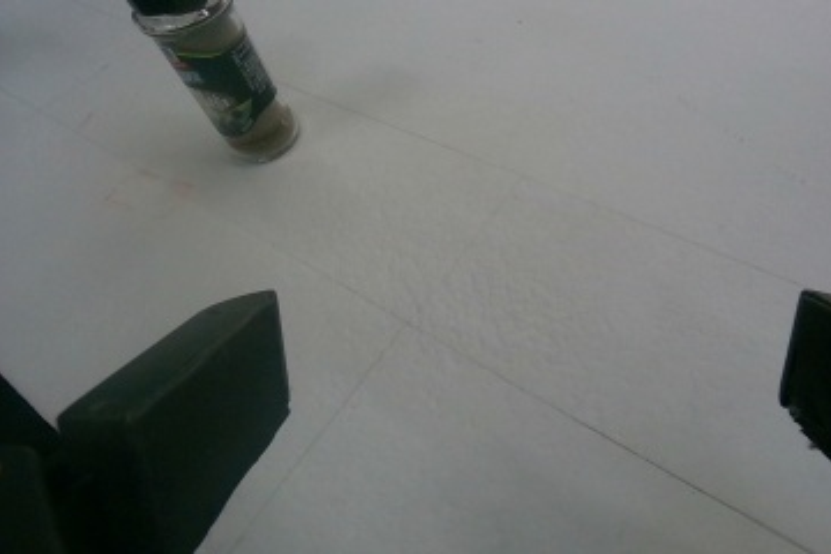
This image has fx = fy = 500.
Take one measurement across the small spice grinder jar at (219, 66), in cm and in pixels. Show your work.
Physical size ≈ 3.5 cm
Edge pixels: (190, 89), (250, 43)
Size in pixels = sqrt((250 - 190)^2 + (89 - 43)^2) = 76 px
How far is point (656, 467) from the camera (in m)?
0.17
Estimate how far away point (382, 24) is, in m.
0.33
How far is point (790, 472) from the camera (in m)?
0.16
